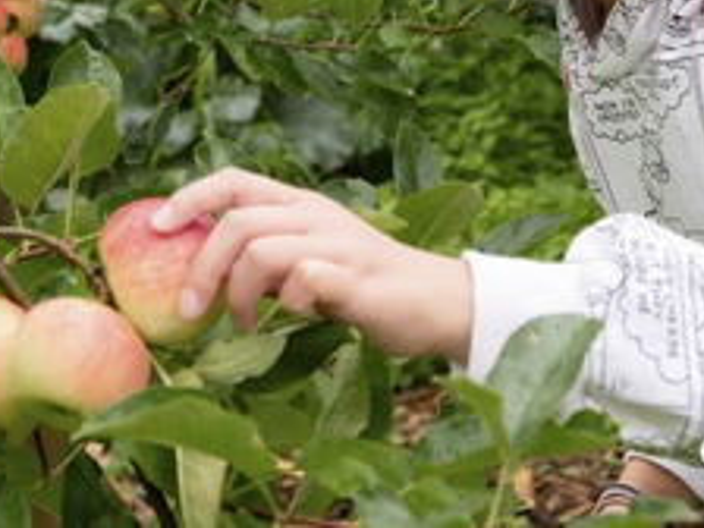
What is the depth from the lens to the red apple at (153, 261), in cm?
79.7
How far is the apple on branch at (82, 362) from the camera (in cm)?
74.7
